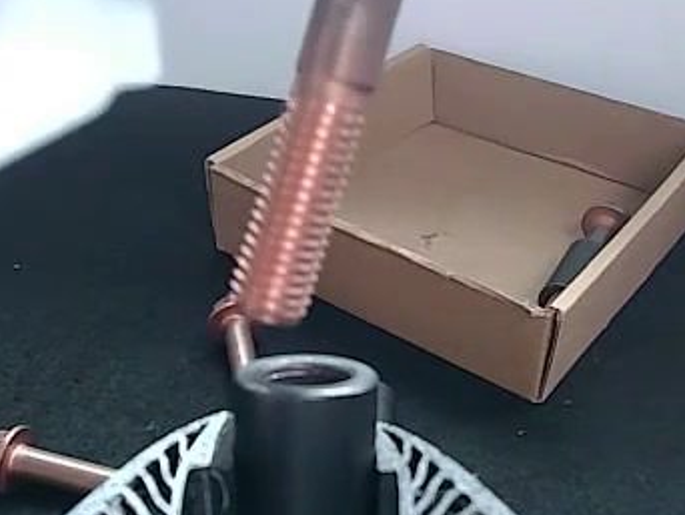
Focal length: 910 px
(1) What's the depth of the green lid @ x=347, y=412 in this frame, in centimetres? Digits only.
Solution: Not found
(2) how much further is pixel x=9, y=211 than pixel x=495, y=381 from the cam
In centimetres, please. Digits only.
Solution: 9.9
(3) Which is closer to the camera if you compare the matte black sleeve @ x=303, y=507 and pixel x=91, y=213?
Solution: matte black sleeve @ x=303, y=507
